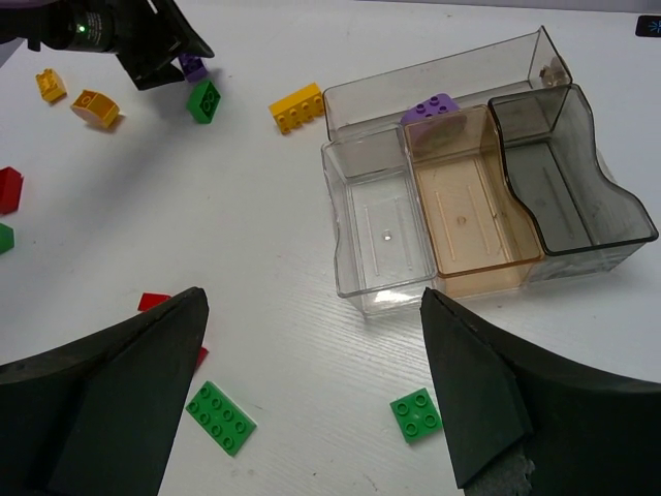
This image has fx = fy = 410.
In reality, the green square brick at 205,97 is 0.036 m wide.
The green lego at 212,408 has a width of 0.031 m.
A ruler laid along the green square brick at 205,97 would read about 0.057 m.
